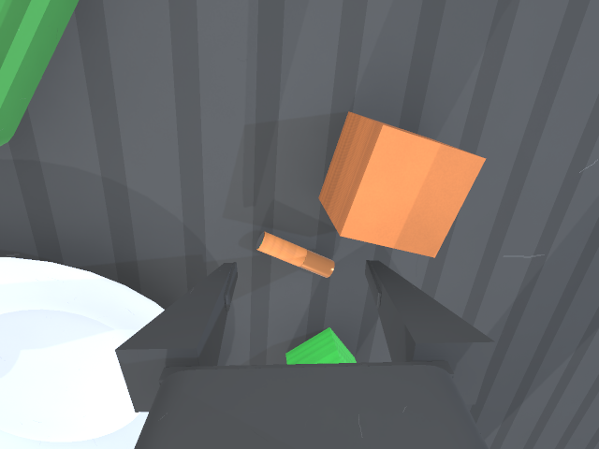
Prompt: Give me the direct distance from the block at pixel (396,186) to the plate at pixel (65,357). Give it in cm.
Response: roughly 20.3 cm

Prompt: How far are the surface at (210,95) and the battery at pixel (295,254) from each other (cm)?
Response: roughly 8.8 cm

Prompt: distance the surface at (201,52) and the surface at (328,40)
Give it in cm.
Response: roughly 5.5 cm

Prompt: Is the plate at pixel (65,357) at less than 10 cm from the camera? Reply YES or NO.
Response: NO

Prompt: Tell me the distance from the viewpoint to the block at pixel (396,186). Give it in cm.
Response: roughly 13.2 cm

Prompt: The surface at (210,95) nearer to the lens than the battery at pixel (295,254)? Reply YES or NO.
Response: YES

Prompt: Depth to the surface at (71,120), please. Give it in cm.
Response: roughly 14.8 cm

